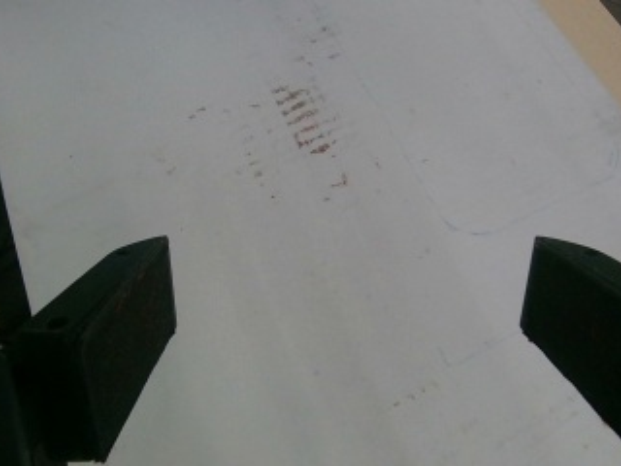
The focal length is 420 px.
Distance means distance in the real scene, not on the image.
Operator: How far is point (457,39) from point (57,61)?
Robot: about 35.6 cm
Operator: Camera-to-point (198,216) range?
Robot: about 31.9 cm
Operator: Which of point (604,408) and point (57,61) is at the greater distance from the camera?
Robot: point (57,61)
Operator: Please report the distance between the lens and point (493,86).
Robot: about 37.5 cm
Operator: What's the depth of point (587,57) in this frame?
Robot: about 41.2 cm
Operator: Is distance camera to point (396,98) smaller than 70 cm? True or false?
Robot: true
Operator: I want to know how far point (457,39) is from the camera.
Robot: about 38.9 cm
Operator: Could you tell me how far apart point (198,216) and point (396,98) really are?
Robot: about 19.5 cm
